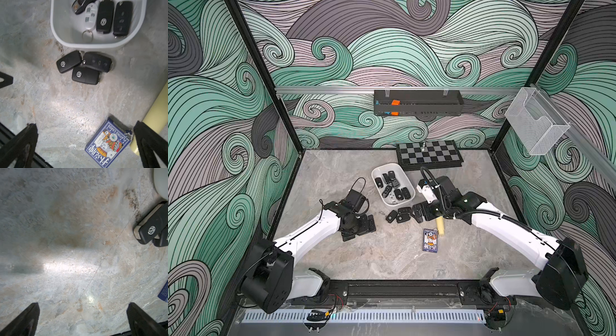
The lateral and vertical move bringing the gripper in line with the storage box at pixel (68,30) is 1.6 in to the left and 3.8 in up.
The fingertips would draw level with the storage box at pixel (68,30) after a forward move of 8.7 in.
